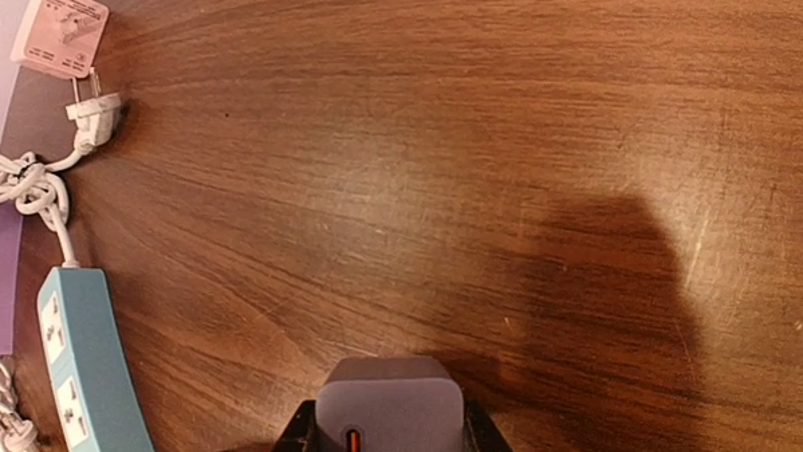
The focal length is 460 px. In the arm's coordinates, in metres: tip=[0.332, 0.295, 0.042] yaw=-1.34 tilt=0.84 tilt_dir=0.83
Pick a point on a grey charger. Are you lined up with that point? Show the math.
Grey charger: pixel (388, 413)
Going straight down, the gripper lands at: (387, 423)
Gap right in the image ≈ 0.010 m
Gap up in the image ≈ 0.007 m
Image right, in the arm's axes = (cos(yaw), sin(yaw)) = (cos(-1.34), sin(-1.34)) = (0.229, -0.973)
Image up, in the arm's axes = (-sin(yaw), cos(yaw)) = (0.973, 0.229)
Move = gap right × image right + gap up × image up = 0.010 × (0.229, -0.973) + 0.007 × (0.973, 0.229) = (0.009, -0.008) m
New position = tip + move = (0.332, 0.295) + (0.009, -0.008) = (0.341, 0.287) m
Length of the move = √(0.009² + (-0.008)²) = 0.012 m
Lined up (within 0.02 m)? 0.012 < 0.02, so yes
